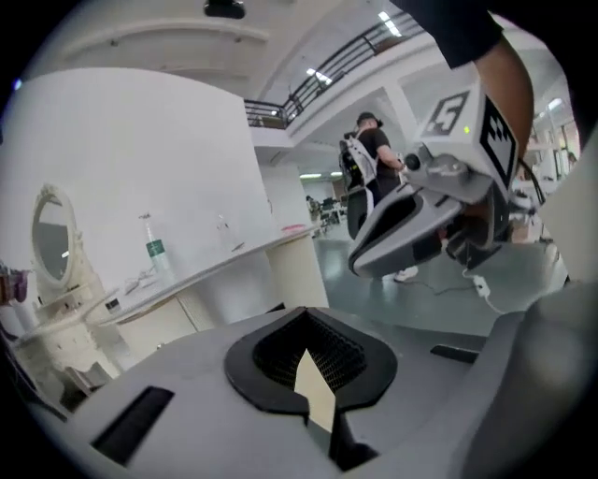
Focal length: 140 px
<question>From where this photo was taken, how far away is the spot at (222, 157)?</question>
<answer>Roughly 62.3cm</answer>
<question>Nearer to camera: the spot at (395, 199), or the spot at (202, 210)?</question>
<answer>The spot at (395, 199)</answer>
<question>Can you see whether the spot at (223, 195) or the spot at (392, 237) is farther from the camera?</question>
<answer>The spot at (223, 195)</answer>
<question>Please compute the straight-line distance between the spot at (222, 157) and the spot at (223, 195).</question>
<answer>Roughly 20.8cm</answer>
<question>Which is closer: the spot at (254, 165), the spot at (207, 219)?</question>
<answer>The spot at (207, 219)</answer>
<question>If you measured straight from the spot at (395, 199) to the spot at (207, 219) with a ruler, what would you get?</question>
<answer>Roughly 75.4cm</answer>
